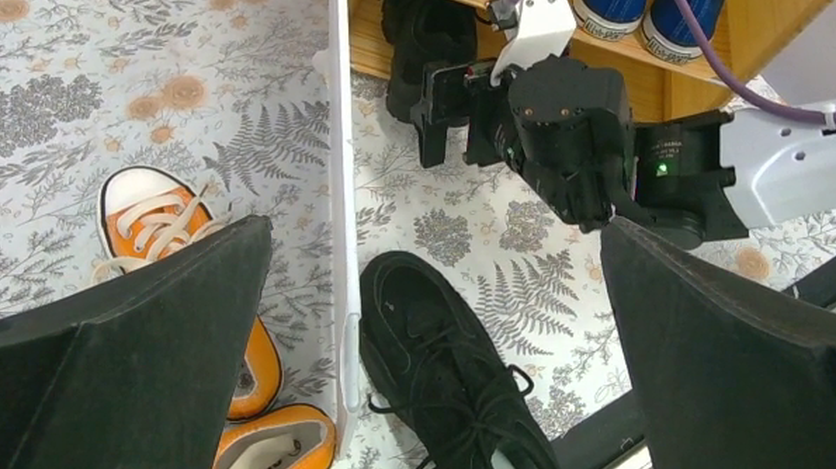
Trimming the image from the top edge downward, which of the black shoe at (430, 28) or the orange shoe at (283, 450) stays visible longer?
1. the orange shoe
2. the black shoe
1
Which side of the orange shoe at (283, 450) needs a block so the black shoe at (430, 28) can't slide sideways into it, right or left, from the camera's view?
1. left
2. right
2
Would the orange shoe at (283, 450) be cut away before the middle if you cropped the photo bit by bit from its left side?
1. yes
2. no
1
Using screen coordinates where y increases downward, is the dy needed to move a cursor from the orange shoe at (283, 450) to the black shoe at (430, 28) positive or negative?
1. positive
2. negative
2
